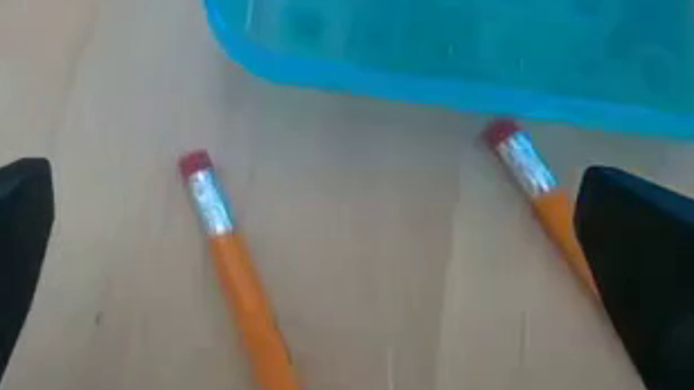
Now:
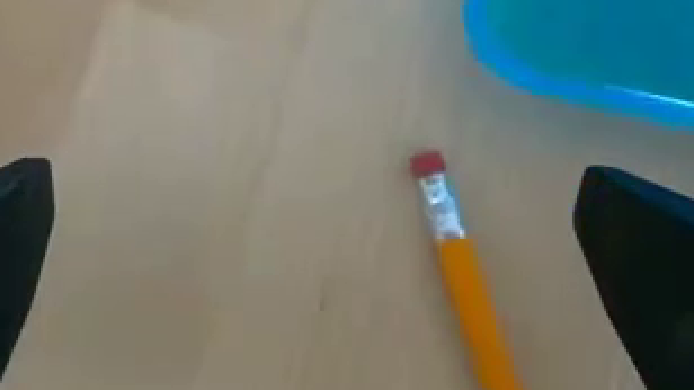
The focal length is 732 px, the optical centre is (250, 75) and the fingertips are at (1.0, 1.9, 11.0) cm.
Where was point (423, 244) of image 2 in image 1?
[199, 243]
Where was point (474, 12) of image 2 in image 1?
[216, 6]
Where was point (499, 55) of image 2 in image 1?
[245, 48]
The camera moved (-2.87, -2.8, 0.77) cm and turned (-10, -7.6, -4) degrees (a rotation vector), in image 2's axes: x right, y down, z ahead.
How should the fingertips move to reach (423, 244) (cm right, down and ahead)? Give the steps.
In image 1: (199, 243)
Lens distortion: small
Corrected for the turn = (199, 243) rotated by (10, 7.6, 4) degrees = (290, 112)
Shift in x = 290 - 423 = -133 px
Pixels from centre = 290 - 250 = 40 px
Depth = (focal length * move right - pixels from centre * move ahead) / shift = (732 * (-2.87) - 40 * 0.77) / (-133) = (-2100.84 - 30.8) / (-133) = -2131.64 / (-133) = 16.0 cm
Right of the camera = (x - centre x) * depth / focal length = (423 - 250) * 16.0 / 732 = 3.8 cm
Down from the camera = (y - centre y) * depth / focal length = (244 - 75) * 16.0 / 732 = 3.7 cm
Offset = (right, down, depth) - fingertips = (3.8, 3.7, 16.0) - (1.0, 1.9, 11.0) = (2.8, 1.8, 5.0) cm
Would the fingertips close on that exact spot? no
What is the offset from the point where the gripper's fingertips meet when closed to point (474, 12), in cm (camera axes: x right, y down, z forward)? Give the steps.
In image 1: (216, 6)
Lens distortion: small
Corrected for the turn = (216, 6) rotated by (10, 7.6, 4) degrees = (324, -126)
Shift in x = 324 - 474 = -150 px
Pixels from centre = 324 - 250 = 74 px
Depth = (focal length * move right - pixels from centre * move ahead) / shift = (732 * (-2.87) - 74 * 0.77) / (-150) = (-2100.84 - 56.98) / (-150) = -2157.82 / (-150) = 14.4 cm
Right of the camera = (x - centre x) * depth / focal length = (474 - 250) * 14.4 / 732 = 4.4 cm
Down from the camera = (y - centre y) * depth / focal length = (12 - 75) * 14.4 / 732 = -1.2 cm
Offset = (right, down, depth) - fingertips = (4.4, -1.2, 14.4) - (1.0, 1.9, 11.0) = (3.4, -3.1, 3.4) cm
Would the fingertips close on that exact spot? no
